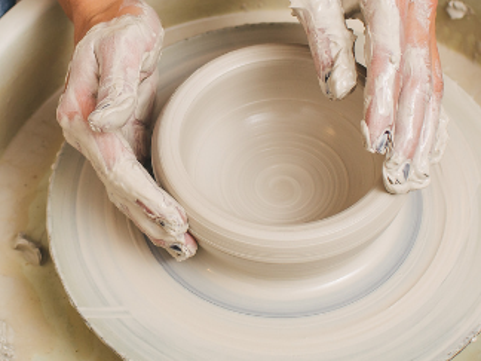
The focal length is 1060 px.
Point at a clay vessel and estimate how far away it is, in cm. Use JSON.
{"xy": [270, 161], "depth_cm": 72.8}
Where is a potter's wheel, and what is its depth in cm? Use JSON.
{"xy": [297, 312], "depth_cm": 64.7}
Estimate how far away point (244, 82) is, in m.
0.719
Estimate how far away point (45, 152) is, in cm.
76.5
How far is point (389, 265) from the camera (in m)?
0.665
